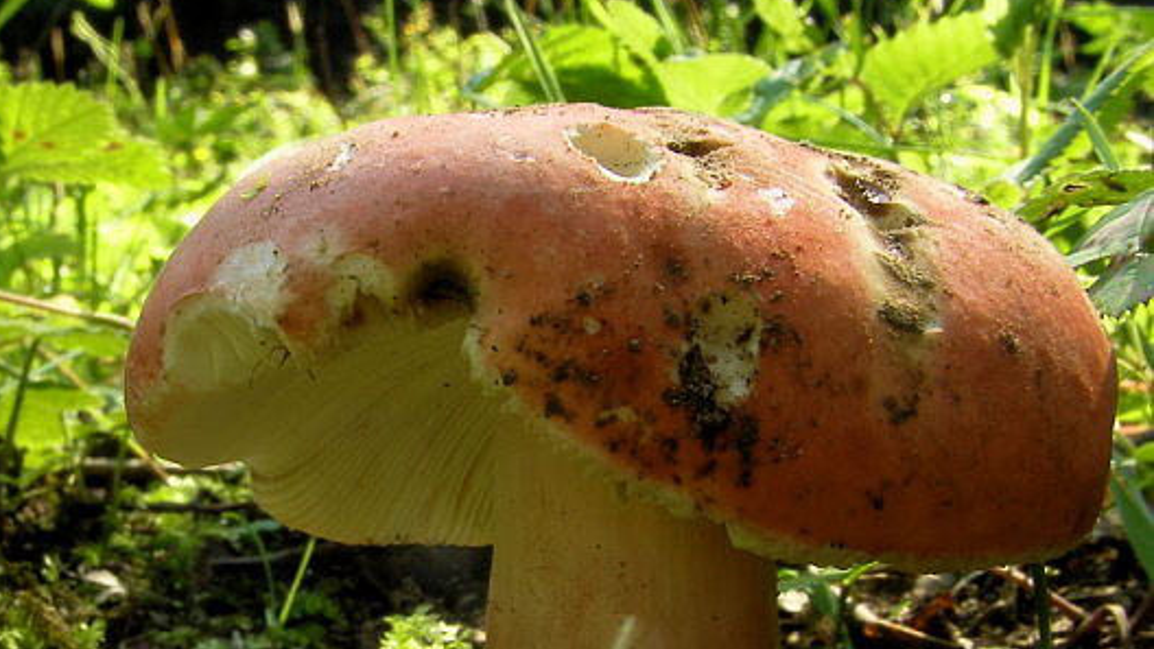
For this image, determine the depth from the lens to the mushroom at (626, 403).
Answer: 7.4 inches
